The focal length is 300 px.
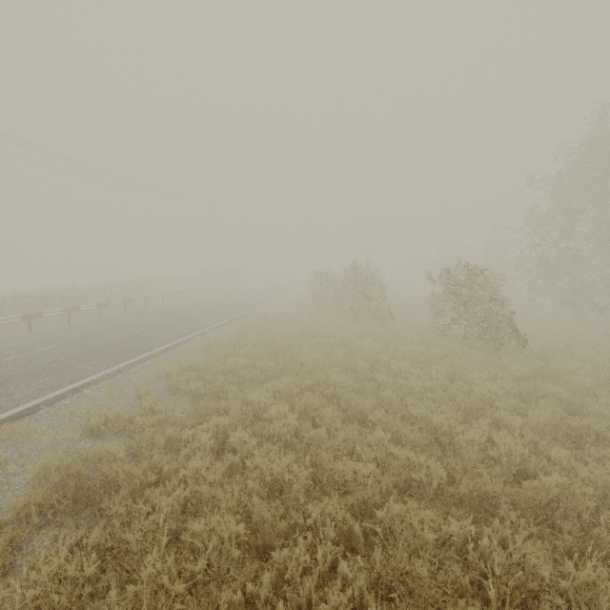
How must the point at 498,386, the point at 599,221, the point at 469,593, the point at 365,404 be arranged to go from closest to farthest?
the point at 469,593 < the point at 365,404 < the point at 498,386 < the point at 599,221

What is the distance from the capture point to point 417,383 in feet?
26.1

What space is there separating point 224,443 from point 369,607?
3.89m

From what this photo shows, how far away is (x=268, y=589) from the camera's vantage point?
10.8 feet

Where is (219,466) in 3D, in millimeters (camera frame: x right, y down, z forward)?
(-1424, 2696, 5090)

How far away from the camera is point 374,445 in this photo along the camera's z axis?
553cm

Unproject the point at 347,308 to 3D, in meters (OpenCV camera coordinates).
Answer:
(2.69, 0.21, 19.34)

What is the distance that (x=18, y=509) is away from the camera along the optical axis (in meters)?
3.80

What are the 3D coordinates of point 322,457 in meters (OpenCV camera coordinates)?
(0.28, 2.42, 4.83)

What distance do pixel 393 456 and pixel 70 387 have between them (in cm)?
815

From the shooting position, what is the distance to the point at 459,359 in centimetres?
1024

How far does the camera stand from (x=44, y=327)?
15633mm

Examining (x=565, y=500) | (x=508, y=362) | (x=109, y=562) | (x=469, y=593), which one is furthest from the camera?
(x=508, y=362)

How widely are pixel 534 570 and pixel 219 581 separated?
3459 millimetres

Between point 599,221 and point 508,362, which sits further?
point 599,221

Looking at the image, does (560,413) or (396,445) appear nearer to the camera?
(396,445)

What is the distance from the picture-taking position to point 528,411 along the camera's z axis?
7090mm

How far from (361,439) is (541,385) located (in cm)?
607

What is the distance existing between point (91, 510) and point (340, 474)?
3519 millimetres

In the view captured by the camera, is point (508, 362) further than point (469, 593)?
Yes

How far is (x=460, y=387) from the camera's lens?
8.49 metres

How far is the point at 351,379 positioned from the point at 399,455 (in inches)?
146
